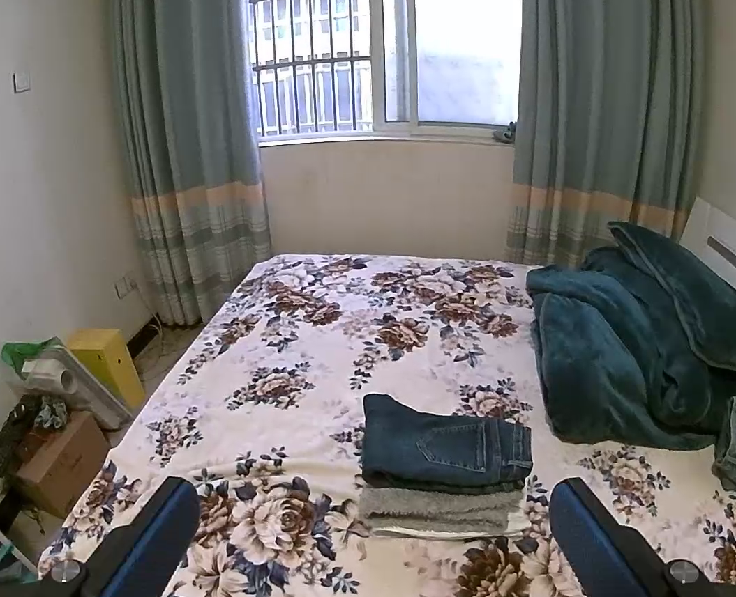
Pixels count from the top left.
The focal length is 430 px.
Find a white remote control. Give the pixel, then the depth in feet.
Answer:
Not found.
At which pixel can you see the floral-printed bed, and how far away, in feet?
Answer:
[298, 370], 3.7ft
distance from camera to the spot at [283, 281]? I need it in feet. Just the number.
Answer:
5.4
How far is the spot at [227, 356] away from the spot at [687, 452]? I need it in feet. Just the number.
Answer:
4.4
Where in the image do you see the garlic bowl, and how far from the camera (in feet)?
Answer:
Not in view.
